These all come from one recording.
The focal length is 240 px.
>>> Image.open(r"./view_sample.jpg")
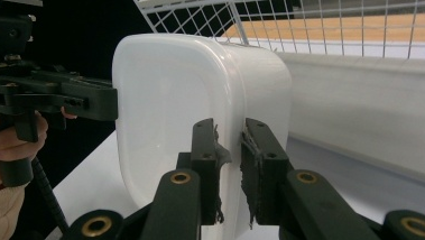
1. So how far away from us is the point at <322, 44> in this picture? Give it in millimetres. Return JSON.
{"result_mm": 407}
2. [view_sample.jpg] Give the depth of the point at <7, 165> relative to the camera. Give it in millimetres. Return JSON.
{"result_mm": 212}
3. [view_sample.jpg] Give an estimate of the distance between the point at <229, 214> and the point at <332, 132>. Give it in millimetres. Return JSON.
{"result_mm": 227}
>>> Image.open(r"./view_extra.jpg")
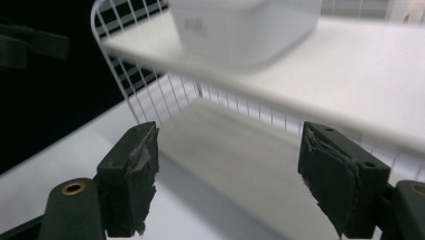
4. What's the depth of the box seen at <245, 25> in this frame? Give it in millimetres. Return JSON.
{"result_mm": 207}
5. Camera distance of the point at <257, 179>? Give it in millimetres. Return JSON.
{"result_mm": 342}
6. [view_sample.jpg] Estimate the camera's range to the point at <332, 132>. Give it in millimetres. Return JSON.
{"result_mm": 287}
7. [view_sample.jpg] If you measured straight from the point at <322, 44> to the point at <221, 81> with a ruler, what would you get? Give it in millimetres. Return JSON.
{"result_mm": 373}
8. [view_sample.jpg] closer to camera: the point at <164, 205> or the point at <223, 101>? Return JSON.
{"result": "point at <164, 205>"}
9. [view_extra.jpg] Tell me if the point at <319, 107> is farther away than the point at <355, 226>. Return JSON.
{"result": true}
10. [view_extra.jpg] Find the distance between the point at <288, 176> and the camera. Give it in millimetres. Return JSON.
{"result_mm": 334}
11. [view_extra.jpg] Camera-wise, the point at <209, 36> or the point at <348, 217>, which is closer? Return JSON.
{"result": "point at <348, 217>"}
